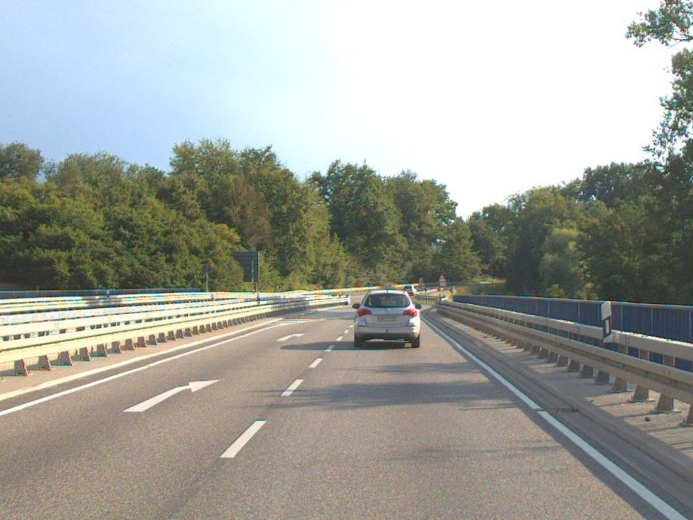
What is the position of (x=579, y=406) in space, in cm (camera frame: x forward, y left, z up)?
(1450, -301, -179)

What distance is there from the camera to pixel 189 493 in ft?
27.9

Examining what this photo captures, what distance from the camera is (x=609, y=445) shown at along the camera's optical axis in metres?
11.0

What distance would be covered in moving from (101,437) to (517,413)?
5075mm

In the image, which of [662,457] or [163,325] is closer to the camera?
[662,457]

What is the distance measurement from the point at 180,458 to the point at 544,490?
134 inches

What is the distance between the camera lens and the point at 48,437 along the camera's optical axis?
1135 cm

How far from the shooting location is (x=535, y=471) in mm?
9398

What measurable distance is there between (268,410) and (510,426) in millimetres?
3161

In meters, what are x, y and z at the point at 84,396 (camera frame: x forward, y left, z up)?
(15.44, 3.50, -1.74)

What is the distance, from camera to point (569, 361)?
20.1 metres

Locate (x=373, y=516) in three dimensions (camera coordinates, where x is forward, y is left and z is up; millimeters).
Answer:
(7628, -181, -1644)

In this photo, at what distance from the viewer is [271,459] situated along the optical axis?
10.1 meters

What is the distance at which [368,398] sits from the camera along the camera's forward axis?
50.0 ft

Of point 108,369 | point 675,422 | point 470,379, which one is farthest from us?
point 108,369

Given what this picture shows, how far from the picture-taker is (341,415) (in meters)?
13.5

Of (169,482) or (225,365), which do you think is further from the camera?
(225,365)

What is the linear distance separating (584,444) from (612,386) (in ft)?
16.9

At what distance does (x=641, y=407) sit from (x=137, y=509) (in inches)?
289

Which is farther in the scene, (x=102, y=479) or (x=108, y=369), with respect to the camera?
(x=108, y=369)

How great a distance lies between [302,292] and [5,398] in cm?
6378

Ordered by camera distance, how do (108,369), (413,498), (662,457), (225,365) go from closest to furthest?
(413,498) < (662,457) < (108,369) < (225,365)

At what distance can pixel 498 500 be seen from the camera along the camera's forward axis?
8.18 metres
